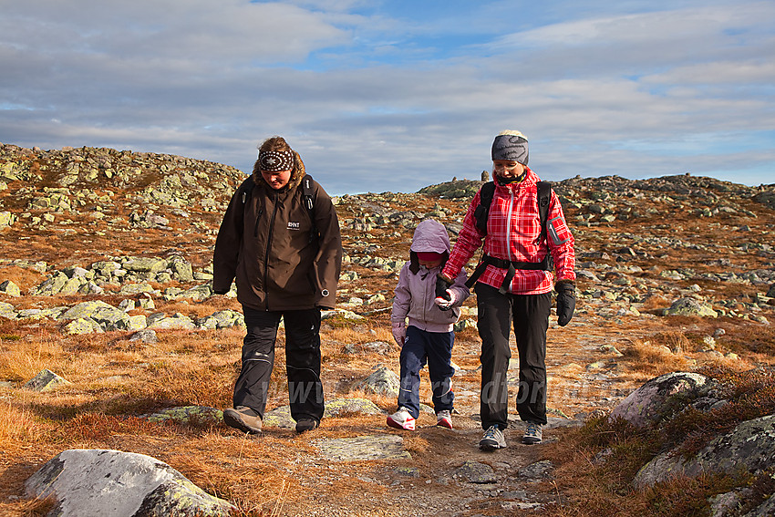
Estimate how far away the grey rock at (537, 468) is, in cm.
477.3
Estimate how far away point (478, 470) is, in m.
4.703
